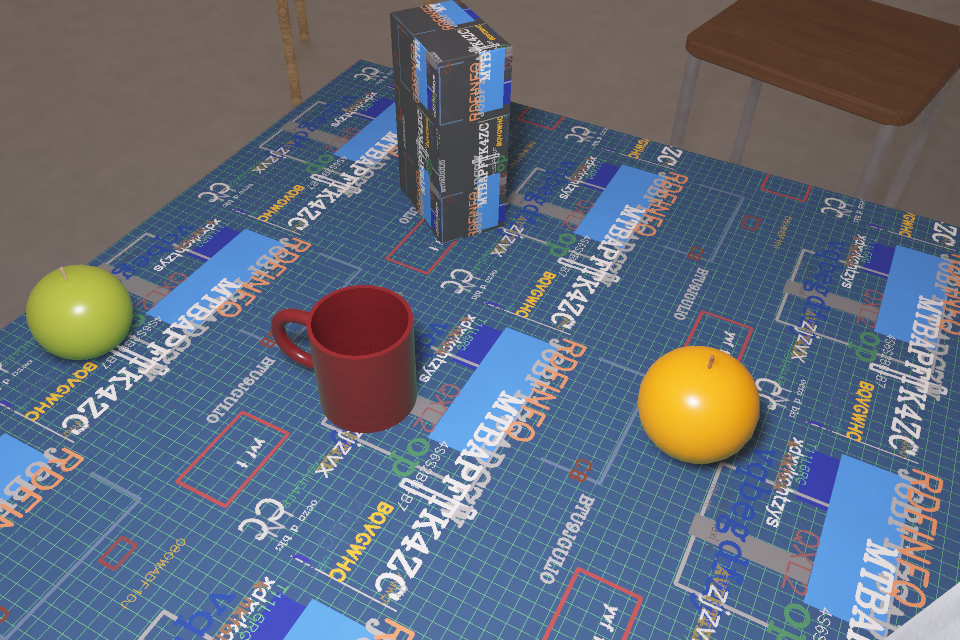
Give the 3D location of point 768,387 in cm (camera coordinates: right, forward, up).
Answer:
(21.2, 61.4, -5.0)

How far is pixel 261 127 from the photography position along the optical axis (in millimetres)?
2190

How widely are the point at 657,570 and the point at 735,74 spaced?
7.252 ft

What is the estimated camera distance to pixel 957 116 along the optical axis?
2.289 m

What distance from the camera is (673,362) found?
0.539 meters

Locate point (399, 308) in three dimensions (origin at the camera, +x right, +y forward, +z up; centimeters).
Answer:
(-5.5, 57.2, 0.8)

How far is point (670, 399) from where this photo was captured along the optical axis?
525mm

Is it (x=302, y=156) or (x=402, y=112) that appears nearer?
(x=402, y=112)

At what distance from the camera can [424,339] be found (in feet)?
2.111

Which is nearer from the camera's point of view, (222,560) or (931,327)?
(222,560)

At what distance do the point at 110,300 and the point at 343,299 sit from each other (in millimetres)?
170

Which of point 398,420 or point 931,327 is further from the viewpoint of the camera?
point 931,327

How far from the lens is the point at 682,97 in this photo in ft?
5.455

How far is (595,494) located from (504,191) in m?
0.288

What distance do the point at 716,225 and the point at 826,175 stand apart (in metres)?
1.500

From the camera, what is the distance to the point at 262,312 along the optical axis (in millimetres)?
662

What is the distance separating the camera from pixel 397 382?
0.556m

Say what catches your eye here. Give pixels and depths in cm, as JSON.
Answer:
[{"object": "box", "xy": [452, 117], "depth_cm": 64.2}]
